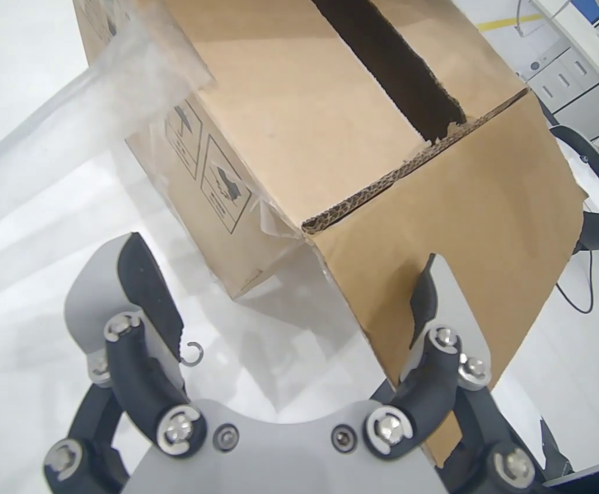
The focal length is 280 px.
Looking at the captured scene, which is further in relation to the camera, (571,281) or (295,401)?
(571,281)

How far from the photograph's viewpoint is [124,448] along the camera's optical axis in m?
0.186

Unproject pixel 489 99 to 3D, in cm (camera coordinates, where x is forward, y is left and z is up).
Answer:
(22.3, -15.4, 12.0)

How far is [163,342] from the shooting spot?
90 millimetres

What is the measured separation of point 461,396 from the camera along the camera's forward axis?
83 mm

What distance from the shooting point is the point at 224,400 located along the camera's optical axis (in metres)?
0.222

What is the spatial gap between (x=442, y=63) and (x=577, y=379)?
188.7 cm

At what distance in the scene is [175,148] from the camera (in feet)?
0.518

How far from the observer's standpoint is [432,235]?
145 mm

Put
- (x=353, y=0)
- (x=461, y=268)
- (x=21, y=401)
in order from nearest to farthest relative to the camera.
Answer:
1. (x=461, y=268)
2. (x=21, y=401)
3. (x=353, y=0)

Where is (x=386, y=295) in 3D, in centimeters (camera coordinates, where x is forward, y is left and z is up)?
(12.5, -3.8, -2.1)

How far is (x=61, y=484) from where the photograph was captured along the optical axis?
0.059 meters

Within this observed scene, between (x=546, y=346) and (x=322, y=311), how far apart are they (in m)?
1.627

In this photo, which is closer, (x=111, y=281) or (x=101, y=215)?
(x=111, y=281)

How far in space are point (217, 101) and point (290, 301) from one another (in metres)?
0.197

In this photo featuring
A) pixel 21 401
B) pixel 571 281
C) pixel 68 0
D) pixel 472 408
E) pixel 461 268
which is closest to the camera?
pixel 472 408

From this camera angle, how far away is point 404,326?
126mm

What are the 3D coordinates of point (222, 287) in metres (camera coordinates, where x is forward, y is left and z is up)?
(0.250, 0.070, -0.037)

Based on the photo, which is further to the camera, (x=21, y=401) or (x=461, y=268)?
(x=21, y=401)

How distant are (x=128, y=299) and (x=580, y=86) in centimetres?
331.9

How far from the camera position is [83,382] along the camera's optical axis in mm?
189

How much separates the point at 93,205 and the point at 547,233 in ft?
1.172

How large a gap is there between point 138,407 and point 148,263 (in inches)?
2.06
